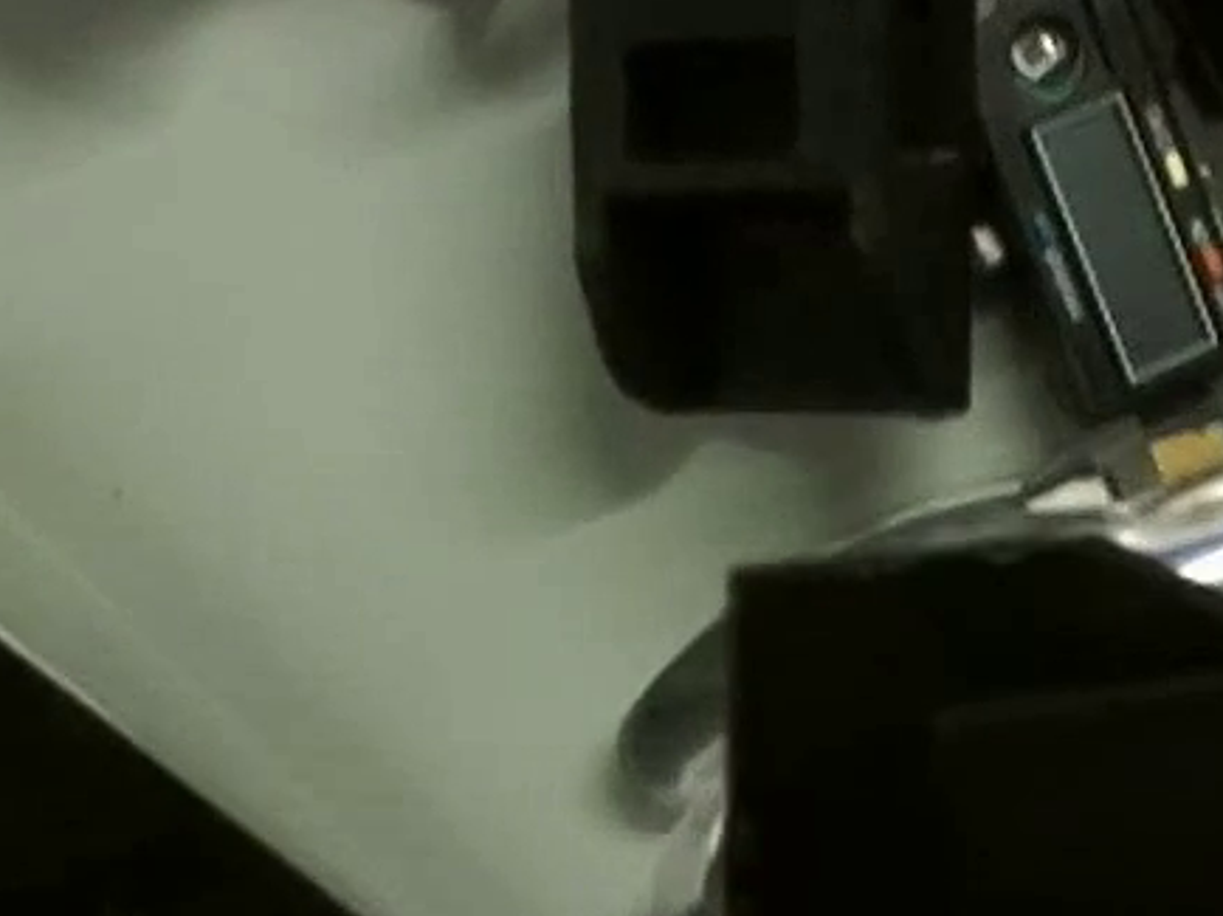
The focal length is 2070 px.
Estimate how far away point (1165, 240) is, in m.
0.305
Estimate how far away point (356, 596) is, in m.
0.321
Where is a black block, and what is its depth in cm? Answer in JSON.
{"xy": [776, 102], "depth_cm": 26.8}
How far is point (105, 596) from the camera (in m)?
0.318
